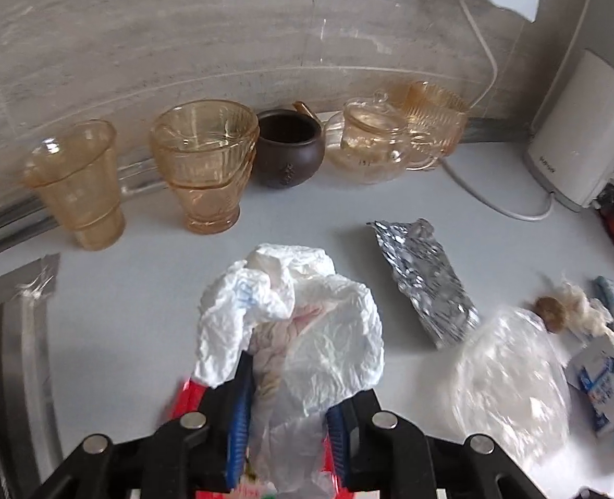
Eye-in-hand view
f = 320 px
farther from camera: the crumpled white plastic bag near (x=293, y=321) than the dark brown clay pot near (x=290, y=149)? True or false? Answer: False
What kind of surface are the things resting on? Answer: They are resting on a smooth, pale grey countertop beside a tiled wall.
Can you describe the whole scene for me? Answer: A gripper holds a crumpled white bag over a pale countertop. Along the tiled wall at the back are amber-tinted glasses, a dark brown pot and a small clear teapot, with a white appliance at the right. A crinkled silver foil packet and a clear plastic bag lie on the counter nearer the front.
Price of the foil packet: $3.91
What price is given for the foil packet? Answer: The foil packet is priced at $3.91.
What is the distance between the camera and the spot at (x=428, y=35) (mm)? Answer: Roughly 279 millimeters from the viewpoint.
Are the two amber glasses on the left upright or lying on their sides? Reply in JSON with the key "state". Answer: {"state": "upright"}
Between the crinkled silver foil pouch near (x=426, y=277) and the spot at (x=278, y=51), what's the distance (mm)? Answer: Looks like 230 millimeters.
